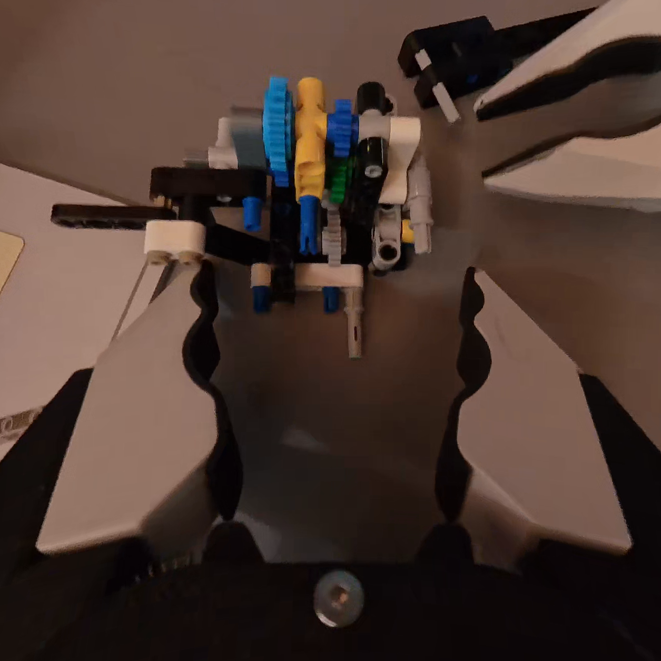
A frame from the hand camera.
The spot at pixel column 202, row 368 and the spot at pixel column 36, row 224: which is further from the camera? spot at pixel column 36, row 224
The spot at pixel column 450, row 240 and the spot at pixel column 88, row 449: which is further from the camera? spot at pixel column 450, row 240
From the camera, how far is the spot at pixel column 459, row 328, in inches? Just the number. 6
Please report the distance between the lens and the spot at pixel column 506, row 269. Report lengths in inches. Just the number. 6
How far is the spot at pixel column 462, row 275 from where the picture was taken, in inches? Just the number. 6
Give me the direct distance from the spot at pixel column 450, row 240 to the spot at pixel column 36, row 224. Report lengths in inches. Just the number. 6
